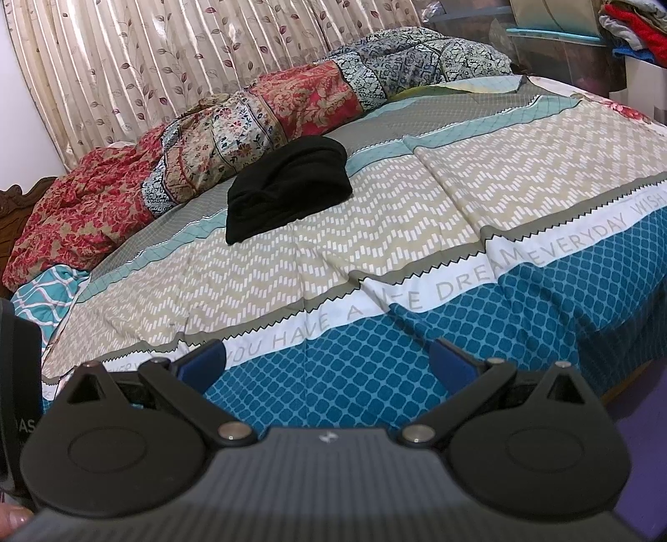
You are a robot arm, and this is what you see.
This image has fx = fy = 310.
Operator: Find the distance between the point at (277, 219) and the camera. No need to be exact. Use a full sentence.
Robot: From where the picture was taken, the point at (277, 219) is about 0.48 metres away.
Operator: Tell me the distance from the viewpoint to the point at (561, 81). No need to be exact. Use a full sentence.
Robot: The point at (561, 81) lies at roughly 0.55 metres from the camera.
Operator: Depth reading at the point at (375, 149)? No need to be exact. Use a full sentence.
Robot: Measured from the camera, the point at (375, 149) is 0.54 metres away.
Operator: What is the distance between the camera and the point at (182, 261)? No need to be exact. Use a full sentence.
Robot: The camera's distance to the point at (182, 261) comes out to 0.51 metres.
Operator: Looking at this photo, would you say the point at (477, 210) is nearer to the camera than the point at (306, 199)? (yes/no)
Robot: Yes
